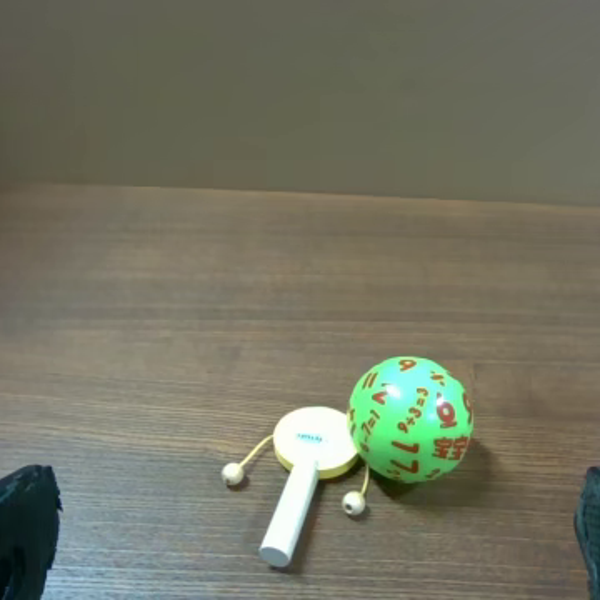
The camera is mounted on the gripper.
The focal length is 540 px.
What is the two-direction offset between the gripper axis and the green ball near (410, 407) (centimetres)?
right by 4.4, down by 8.9
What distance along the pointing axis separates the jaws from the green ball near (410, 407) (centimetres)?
14.3
